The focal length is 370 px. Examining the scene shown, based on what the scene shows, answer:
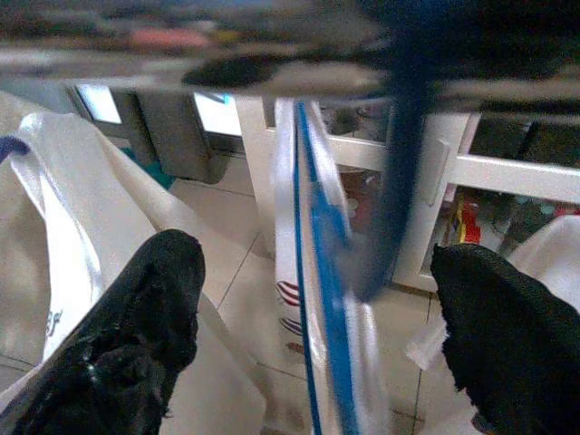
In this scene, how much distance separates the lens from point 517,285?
73mm

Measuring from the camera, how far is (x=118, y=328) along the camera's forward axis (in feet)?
0.20

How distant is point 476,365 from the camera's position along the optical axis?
0.08m

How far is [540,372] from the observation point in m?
0.07

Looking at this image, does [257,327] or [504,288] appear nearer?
[504,288]

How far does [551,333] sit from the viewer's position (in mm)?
64

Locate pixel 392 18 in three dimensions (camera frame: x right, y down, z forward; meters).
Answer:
(0.018, -0.035, 0.065)

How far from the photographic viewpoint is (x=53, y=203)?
22.6 cm

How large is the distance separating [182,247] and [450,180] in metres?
0.68

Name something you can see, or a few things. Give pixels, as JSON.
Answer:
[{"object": "blue hanger", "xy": [333, 308]}]

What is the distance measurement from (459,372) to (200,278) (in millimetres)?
69

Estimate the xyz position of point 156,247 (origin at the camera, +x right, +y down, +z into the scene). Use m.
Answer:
(-0.031, 0.008, 0.085)

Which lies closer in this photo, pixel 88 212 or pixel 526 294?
pixel 526 294

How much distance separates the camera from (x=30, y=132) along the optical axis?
0.773 feet

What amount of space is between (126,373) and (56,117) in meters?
0.27

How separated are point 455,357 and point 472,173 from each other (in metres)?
0.65

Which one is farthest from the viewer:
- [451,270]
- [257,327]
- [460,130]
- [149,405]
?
[257,327]

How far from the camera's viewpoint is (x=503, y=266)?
7.9 cm
